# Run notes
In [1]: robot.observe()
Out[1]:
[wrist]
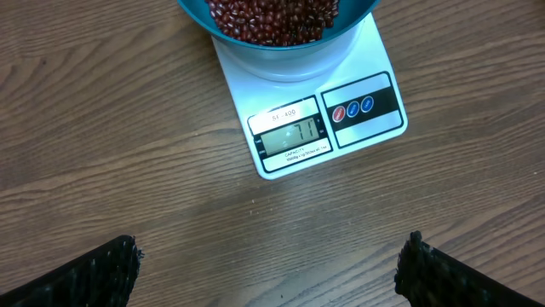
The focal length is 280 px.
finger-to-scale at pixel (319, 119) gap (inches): 7
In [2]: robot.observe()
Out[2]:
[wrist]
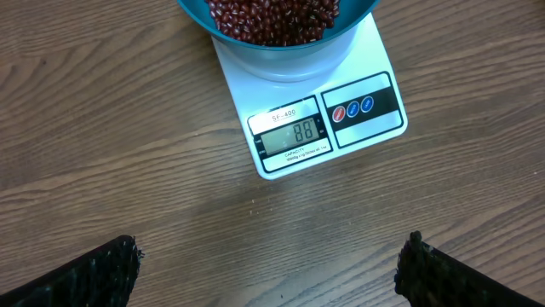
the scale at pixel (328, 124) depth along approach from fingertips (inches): 7
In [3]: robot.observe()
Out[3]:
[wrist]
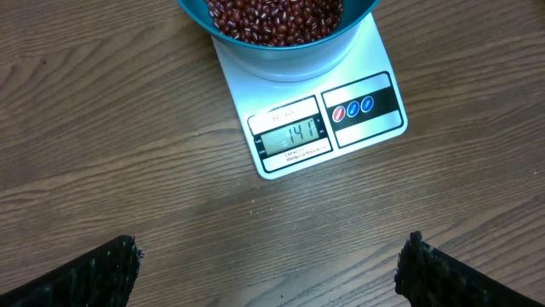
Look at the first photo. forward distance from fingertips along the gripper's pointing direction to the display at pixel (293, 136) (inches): 7
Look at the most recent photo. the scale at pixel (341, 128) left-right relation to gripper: right
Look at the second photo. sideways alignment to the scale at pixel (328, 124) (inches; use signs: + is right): +2
